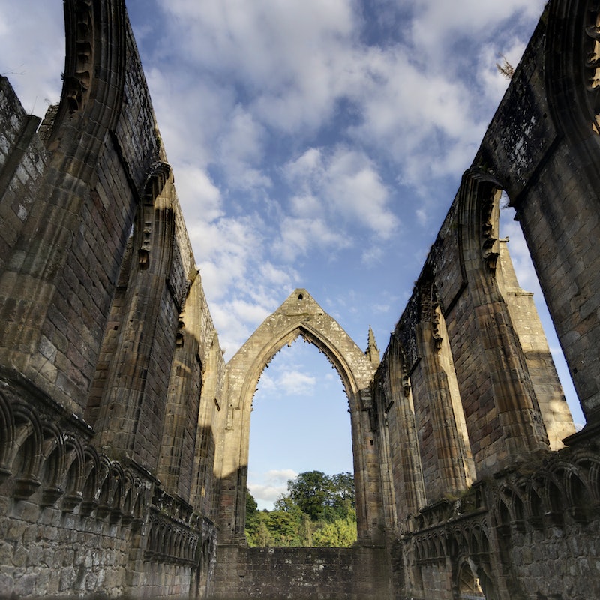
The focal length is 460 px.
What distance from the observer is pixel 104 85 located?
5234mm

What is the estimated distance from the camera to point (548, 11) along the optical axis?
4.83 m

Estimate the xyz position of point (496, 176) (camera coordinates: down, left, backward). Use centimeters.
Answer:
(-165, -263, -611)

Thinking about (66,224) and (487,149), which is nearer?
(66,224)

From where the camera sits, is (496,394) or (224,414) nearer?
(496,394)

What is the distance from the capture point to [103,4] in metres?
5.11

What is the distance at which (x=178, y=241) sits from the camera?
28.6ft

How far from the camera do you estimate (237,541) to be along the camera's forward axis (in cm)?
1282

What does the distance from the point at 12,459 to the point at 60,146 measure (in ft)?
10.1

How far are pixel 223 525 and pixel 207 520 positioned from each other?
1972 mm

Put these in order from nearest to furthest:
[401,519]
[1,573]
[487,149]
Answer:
[1,573] < [487,149] < [401,519]

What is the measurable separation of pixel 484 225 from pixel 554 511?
412cm

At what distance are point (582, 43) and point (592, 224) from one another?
1.94 m

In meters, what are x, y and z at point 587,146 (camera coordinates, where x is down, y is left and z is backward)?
(-1.52, -2.85, -4.53)

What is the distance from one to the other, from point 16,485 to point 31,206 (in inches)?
94.2

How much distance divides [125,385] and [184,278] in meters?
3.46

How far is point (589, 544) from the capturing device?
13.1 ft

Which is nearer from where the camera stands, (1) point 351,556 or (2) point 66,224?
(2) point 66,224

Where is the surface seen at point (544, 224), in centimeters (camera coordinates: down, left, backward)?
(-85, -277, -518)

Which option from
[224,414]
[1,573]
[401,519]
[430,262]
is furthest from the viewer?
[224,414]

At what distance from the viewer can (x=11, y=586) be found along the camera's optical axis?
3.25 metres

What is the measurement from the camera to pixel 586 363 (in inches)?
171

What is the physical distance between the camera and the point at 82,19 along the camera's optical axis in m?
5.07
